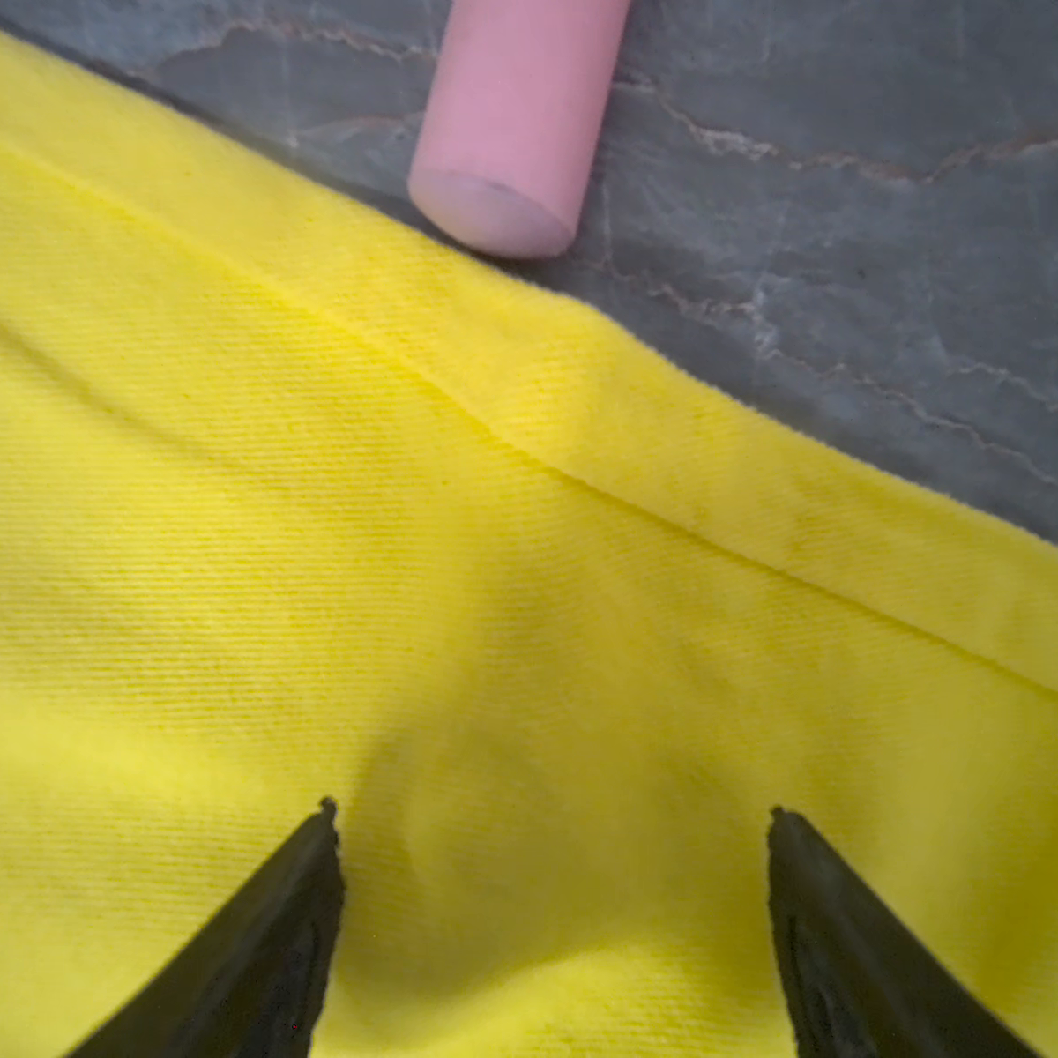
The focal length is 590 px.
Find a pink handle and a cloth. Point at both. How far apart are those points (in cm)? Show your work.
Pink handle: pixel (510, 138), depth ≈ 8.3 cm
Cloth: pixel (158, 548), depth ≈ 9.7 cm
Gap in the image plane ≈ 8.0 cm
Depth gap = 9.7 - 8.3 = 1.4 cm
Distance = sqrt(gap in the image plane^2 + depth gap^2) = sqrt(8.0^2 + 1.4^2) = 8.1 cm
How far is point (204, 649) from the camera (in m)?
0.097
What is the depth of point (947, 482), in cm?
10.5
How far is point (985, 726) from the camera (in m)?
0.105
